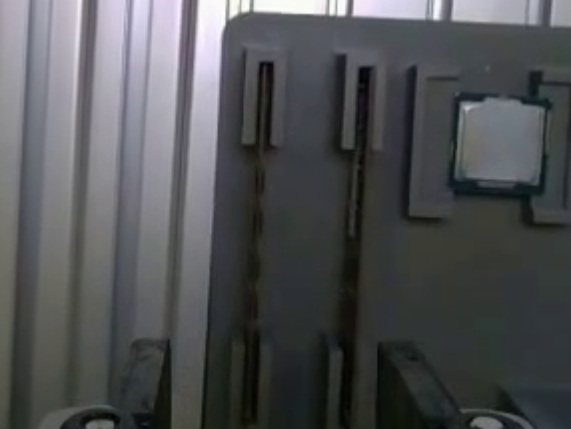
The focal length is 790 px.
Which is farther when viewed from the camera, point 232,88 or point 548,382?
point 548,382

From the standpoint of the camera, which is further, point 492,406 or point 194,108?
point 492,406

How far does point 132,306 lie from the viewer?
320 mm

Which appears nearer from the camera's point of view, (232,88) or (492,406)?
(232,88)

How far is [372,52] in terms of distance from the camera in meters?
0.297

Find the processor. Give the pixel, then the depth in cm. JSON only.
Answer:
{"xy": [498, 142], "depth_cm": 30.0}

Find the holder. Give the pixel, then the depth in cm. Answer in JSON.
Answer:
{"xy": [478, 312], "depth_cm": 32.3}

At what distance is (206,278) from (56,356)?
0.069 meters

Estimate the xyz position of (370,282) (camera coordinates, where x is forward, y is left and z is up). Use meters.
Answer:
(0.318, -0.032, -0.026)

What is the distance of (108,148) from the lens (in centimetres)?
30.8

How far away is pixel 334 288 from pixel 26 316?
12.4 centimetres

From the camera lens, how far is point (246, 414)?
30.6 centimetres

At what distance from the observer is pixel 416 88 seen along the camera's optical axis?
29.6 centimetres

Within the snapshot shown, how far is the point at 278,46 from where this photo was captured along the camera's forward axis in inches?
11.63

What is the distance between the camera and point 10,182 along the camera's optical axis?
30.8cm

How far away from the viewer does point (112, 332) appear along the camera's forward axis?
1.053 ft

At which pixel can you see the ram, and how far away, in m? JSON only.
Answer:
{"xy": [348, 232], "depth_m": 0.312}

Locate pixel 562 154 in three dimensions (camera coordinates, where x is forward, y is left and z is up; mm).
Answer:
(305, -103, 23)

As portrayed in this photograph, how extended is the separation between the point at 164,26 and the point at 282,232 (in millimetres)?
93
